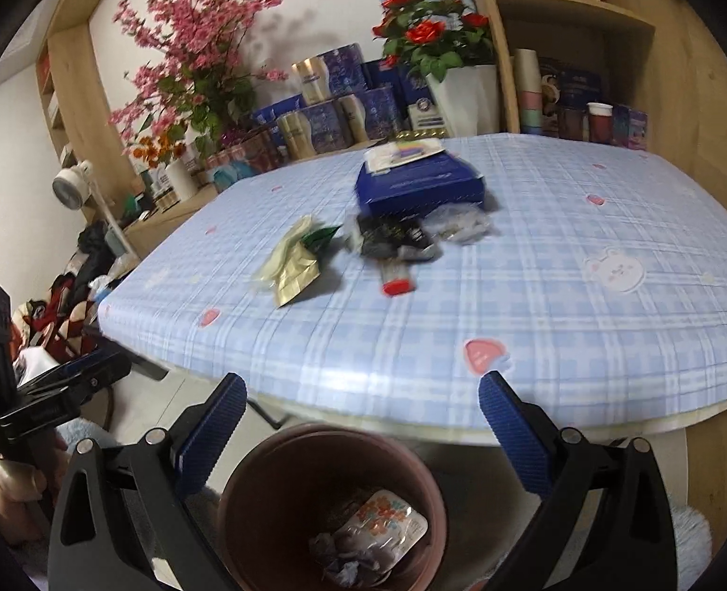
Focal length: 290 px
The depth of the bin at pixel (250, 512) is 28 cm.
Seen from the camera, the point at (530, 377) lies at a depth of 14 cm.
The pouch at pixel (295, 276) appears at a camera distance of 25 cm.
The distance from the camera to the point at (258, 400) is 22 cm.
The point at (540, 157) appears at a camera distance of 38 cm.
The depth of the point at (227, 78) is 78 cm.
